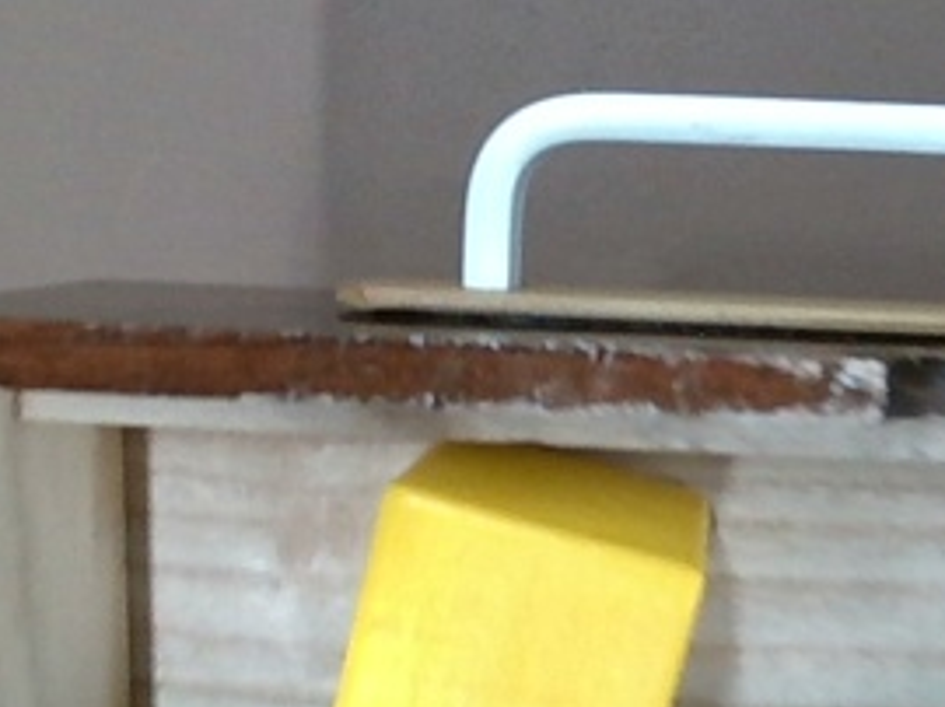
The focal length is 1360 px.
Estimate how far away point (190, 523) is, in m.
0.250
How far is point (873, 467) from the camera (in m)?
0.243
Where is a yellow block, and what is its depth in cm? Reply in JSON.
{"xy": [533, 572], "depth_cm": 19.8}
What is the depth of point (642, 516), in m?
0.217
